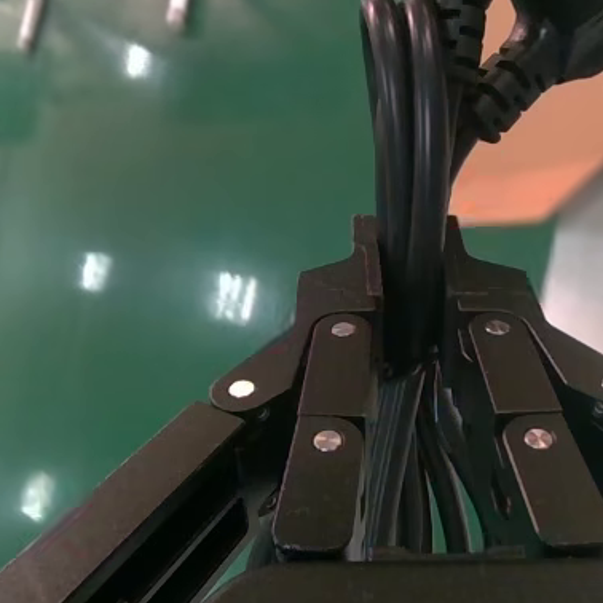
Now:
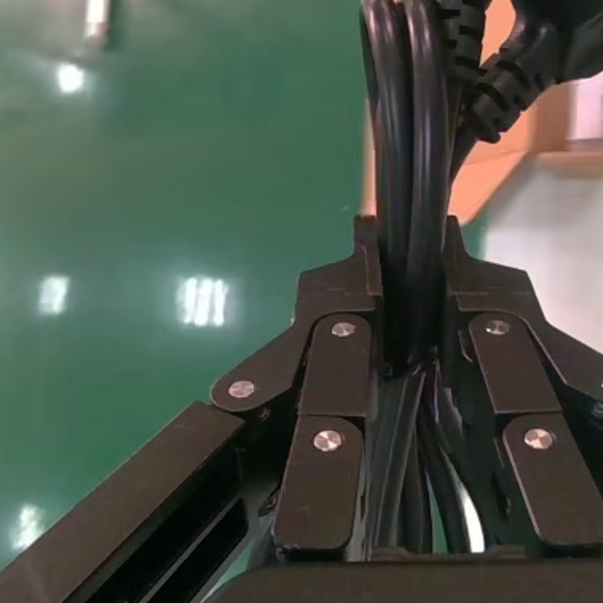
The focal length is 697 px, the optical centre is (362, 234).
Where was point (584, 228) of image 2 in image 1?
out of view
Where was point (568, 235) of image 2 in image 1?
out of view
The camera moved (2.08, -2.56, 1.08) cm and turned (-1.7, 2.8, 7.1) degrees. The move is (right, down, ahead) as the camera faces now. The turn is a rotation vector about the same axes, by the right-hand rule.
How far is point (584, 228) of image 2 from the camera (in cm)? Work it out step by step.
In image 1: out of view, so can't triangulate
Estimated depth ~ 38.5 cm
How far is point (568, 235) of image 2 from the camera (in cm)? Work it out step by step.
In image 1: out of view, so can't triangulate
Estimated depth ~ 38.9 cm
